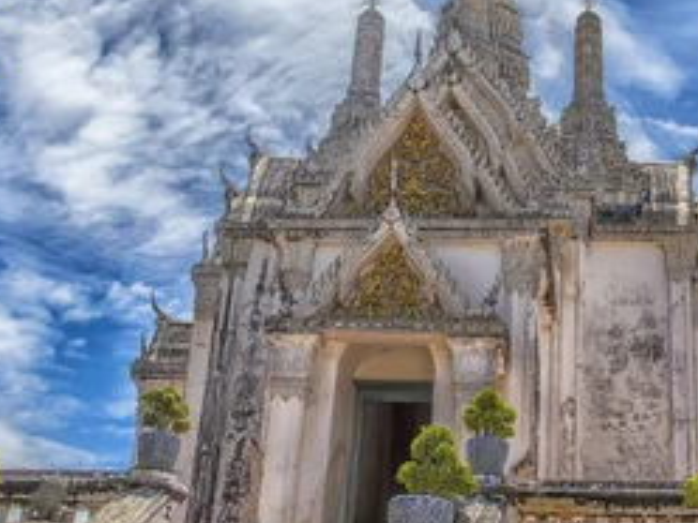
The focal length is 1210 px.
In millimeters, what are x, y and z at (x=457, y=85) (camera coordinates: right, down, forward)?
(1686, -2742, 18770)

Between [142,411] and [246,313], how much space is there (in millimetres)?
5278

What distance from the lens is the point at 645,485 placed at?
10954mm

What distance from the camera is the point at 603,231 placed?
18.1 meters

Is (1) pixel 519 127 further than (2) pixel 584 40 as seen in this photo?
No

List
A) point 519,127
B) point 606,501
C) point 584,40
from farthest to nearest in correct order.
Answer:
1. point 584,40
2. point 519,127
3. point 606,501

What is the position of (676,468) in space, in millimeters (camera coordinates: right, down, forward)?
(4511, 2856, 16556)

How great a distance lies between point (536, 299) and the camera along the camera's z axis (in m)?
16.4

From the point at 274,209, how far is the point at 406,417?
373cm

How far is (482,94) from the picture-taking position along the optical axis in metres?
18.9

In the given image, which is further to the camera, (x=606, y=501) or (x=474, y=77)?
(x=474, y=77)

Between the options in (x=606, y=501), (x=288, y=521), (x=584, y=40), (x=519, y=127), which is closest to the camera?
(x=606, y=501)

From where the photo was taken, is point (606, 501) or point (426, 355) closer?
point (606, 501)

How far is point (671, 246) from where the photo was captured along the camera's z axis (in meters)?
17.8

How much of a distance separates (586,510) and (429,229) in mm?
7005

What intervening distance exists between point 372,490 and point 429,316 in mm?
3138

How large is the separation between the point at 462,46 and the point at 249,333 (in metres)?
5.76

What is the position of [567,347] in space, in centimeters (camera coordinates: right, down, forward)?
(311, 123, 1721)

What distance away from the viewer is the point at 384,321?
16.1 meters

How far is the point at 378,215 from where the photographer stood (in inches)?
694

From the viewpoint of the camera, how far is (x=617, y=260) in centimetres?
1804

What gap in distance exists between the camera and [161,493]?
12.2m

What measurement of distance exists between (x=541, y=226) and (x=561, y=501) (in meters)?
6.46
